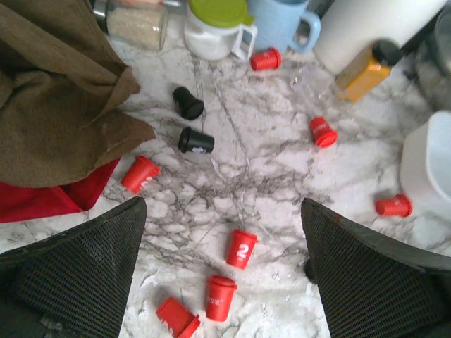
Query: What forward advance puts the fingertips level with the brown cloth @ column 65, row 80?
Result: around 21.1 cm
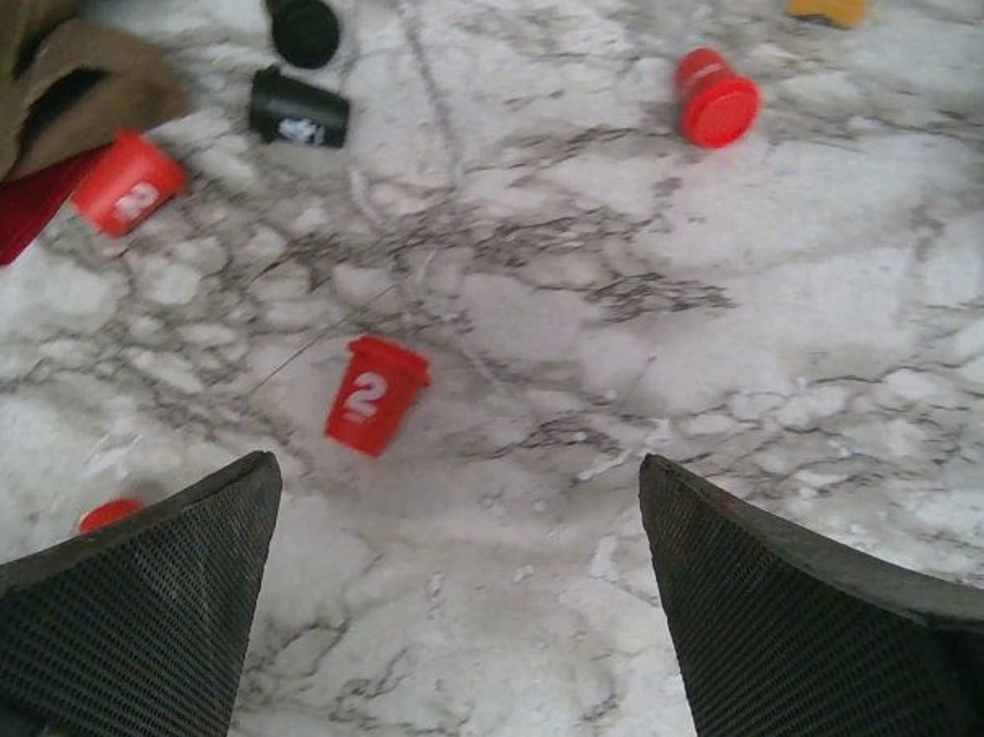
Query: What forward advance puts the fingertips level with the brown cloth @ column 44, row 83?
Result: around 18.8 cm
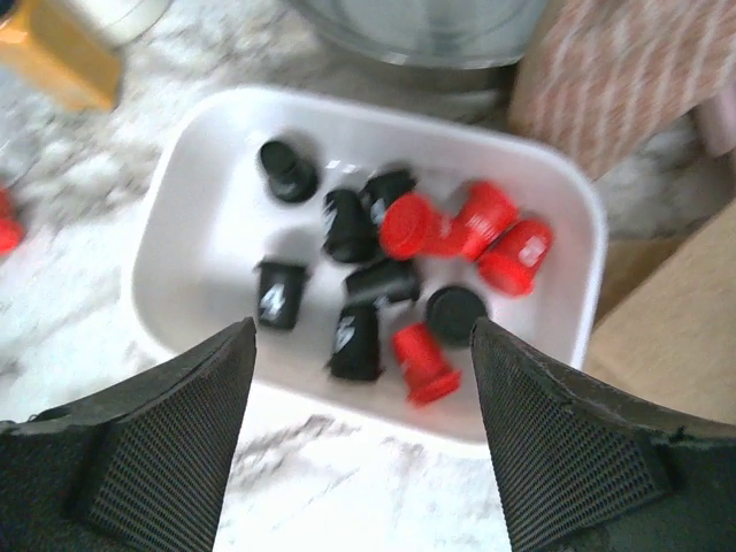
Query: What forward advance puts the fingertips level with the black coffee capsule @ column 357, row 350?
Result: around 5.4 cm
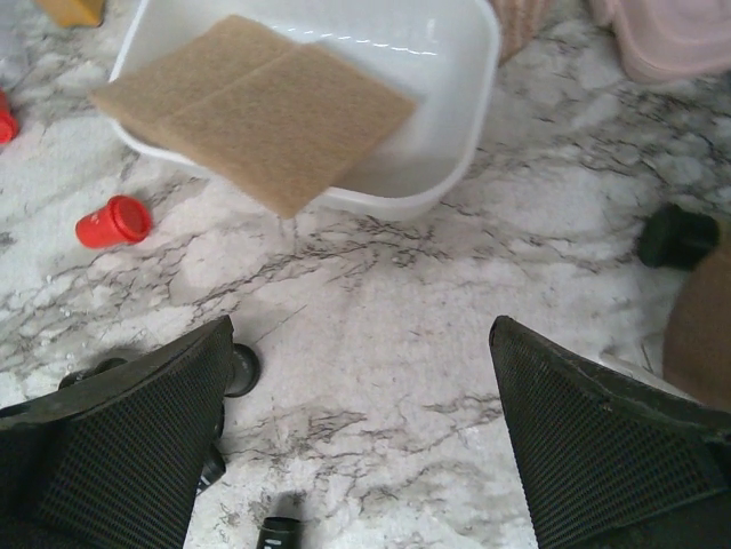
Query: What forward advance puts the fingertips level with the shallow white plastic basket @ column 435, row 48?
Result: around 24.5 cm
